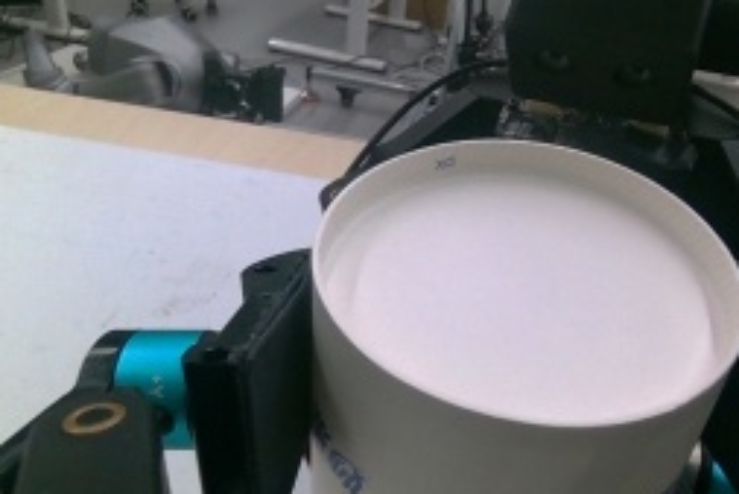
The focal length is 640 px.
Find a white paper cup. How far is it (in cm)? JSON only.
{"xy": [530, 308], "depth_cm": 8.4}
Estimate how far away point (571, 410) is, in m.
0.073
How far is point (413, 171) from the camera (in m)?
0.102
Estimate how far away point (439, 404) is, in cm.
6.9
